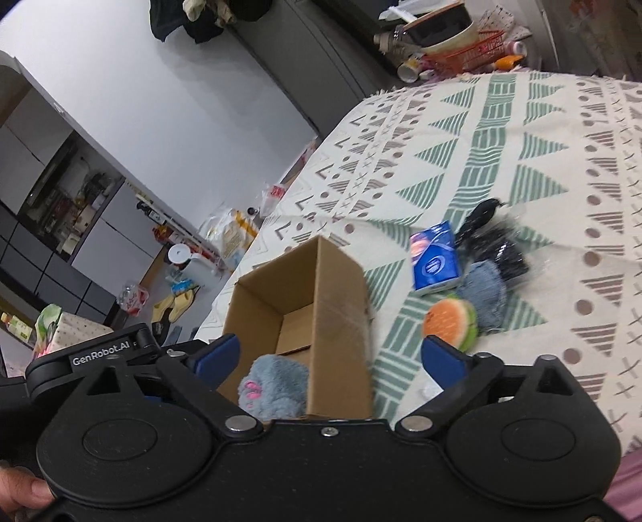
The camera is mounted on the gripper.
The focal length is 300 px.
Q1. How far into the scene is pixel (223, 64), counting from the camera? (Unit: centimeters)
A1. Maybe 124.5 centimeters.

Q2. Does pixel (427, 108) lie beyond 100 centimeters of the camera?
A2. No

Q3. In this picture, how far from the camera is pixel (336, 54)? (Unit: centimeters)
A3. 112.3 centimeters or so.

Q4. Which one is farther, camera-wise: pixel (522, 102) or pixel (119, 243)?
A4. Pixel (119, 243) is further away.

